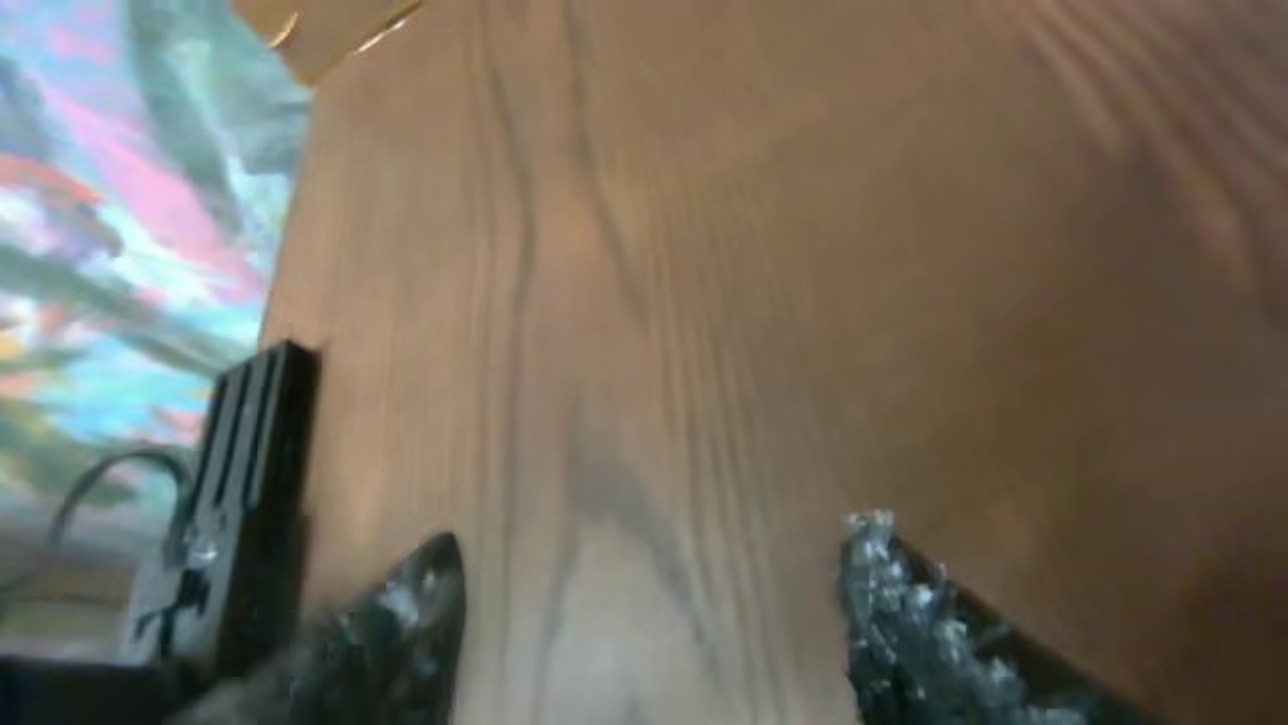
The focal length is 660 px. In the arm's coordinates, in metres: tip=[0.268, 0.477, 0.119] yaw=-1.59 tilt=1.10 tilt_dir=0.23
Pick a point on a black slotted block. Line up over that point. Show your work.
Black slotted block: pixel (230, 494)
Where the gripper would land: (822, 705)
Gap right in the picture: about -0.272 m
Gap up in the picture: about 0.102 m
Picture right, in the arm's axes = (cos(yaw), sin(yaw)) = (cos(-1.59), sin(-1.59)) = (-0.019, -1.000)
Picture up, in the arm's axes = (-sin(yaw), cos(yaw)) = (1.000, -0.019)
Move = gap right * picture right + gap up * picture up = -0.272 * (-0.019, -1.000) + 0.102 * (1.000, -0.019) = (0.107, 0.270) m
Goal = tip + move = (0.268, 0.477) + (0.107, 0.270) = (0.375, 0.747) m
Distance to move = sqrt(0.107^2 + 0.270^2) = 0.290 m
Lined up before moving (within 0.02 m)? 0.290 >= 0.02, so no
